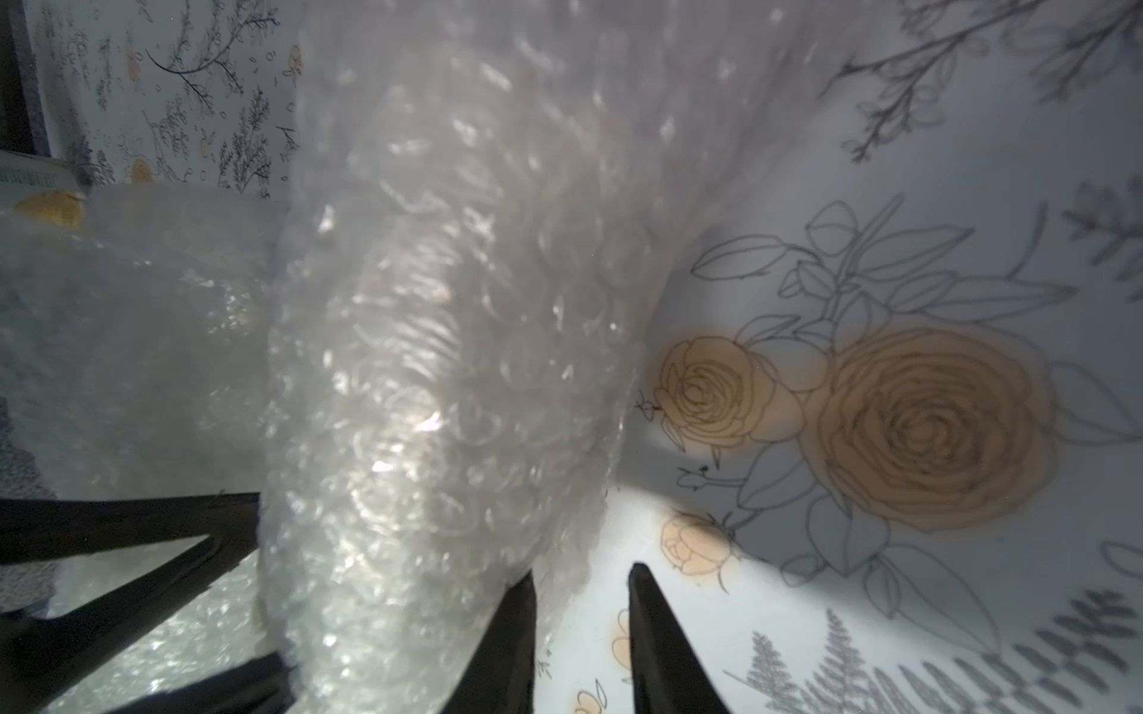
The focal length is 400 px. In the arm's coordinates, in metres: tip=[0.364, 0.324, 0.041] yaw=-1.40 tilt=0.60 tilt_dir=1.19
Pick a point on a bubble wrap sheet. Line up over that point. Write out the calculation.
Bubble wrap sheet: pixel (137, 380)
Spot straight below the gripper: (623, 533)
Error right in the picture ≈ -0.114 m
Error up in the picture ≈ 0.042 m
Picture right, in the arm's axes = (cos(yaw), sin(yaw)) = (cos(-1.40), sin(-1.40)) = (0.170, -0.985)
Picture up, in the arm's axes = (-sin(yaw), cos(yaw)) = (0.985, 0.170)
Move = error right × picture right + error up × picture up = -0.114 × (0.170, -0.985) + 0.042 × (0.985, 0.170) = (0.022, 0.119) m
Goal = tip + move = (0.364, 0.324) + (0.022, 0.119) = (0.386, 0.443) m
Distance to move = √(0.022² + 0.119²) = 0.121 m
Lined up already (within 0.02 m)? 0.121 ≥ 0.02, so no
